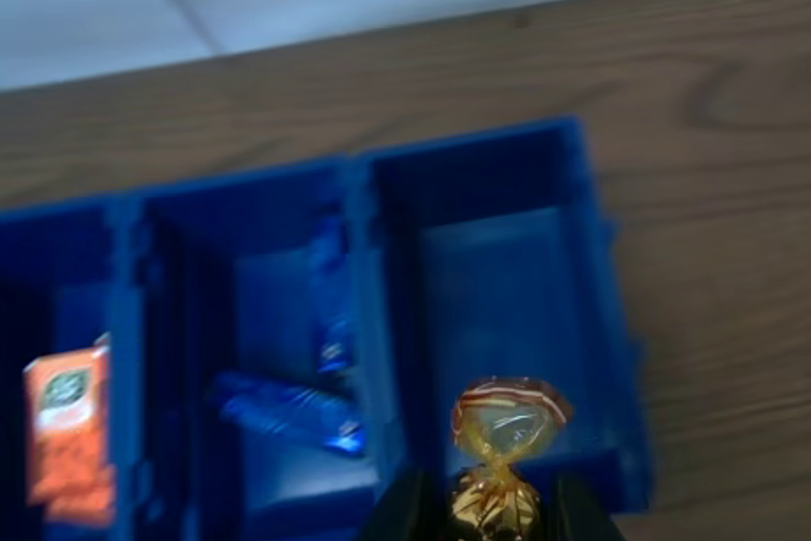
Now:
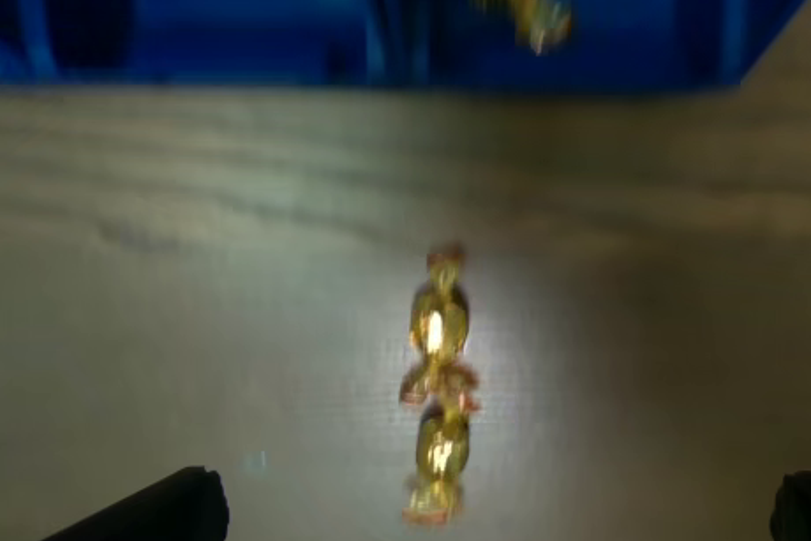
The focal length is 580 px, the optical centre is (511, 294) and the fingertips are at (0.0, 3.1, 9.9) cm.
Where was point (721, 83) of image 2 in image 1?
[635, 510]
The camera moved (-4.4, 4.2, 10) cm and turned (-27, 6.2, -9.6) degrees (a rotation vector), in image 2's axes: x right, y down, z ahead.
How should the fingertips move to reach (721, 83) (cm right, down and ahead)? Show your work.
Match in image 1: (635, 510)
Lens distortion: small
Without the rotation = (635, 510) rotated by (27, -6.2, 9.6) degrees = (552, 238)
Parallax in x = 552 - 721 = -169 px
Pixels from centre = 552 - 511 = 41 px
Depth = (focal length * move right - pixels from centre * move ahead) / parallax = (580 * (-4.4) - 41 * 10) / (-169) = (-2552 - 410) / (-169) = -2962 / (-169) = 17.5 cm
Right of the camera = (x - centre x) * depth / focal length = (721 - 511) * 17.5 / 580 = 6.3 cm
Down from the camera = (y - centre y) * depth / focal length = (83 - 294) * 17.5 / 580 = -6.4 cm
From the fingertips = (right, down, depth) - fingertips = (6.3, -6.4, 17.5) - (0.0, 3.1, 9.9) = (6.3, -9.5, 7.6) cm
Between the fingers? no
